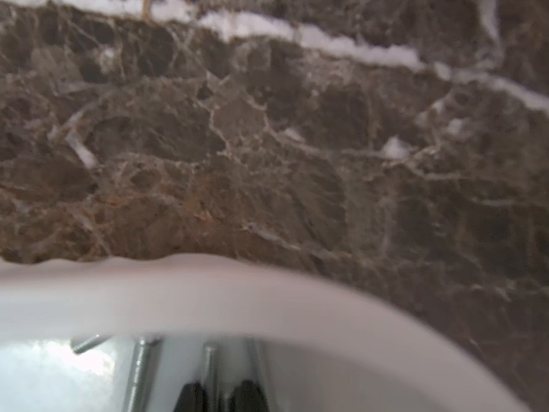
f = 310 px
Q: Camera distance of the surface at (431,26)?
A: about 4.2 inches
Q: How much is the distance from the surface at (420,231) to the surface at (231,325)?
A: about 2.6 inches
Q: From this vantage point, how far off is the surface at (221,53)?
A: about 3.6 inches
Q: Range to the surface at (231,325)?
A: about 3.7 inches
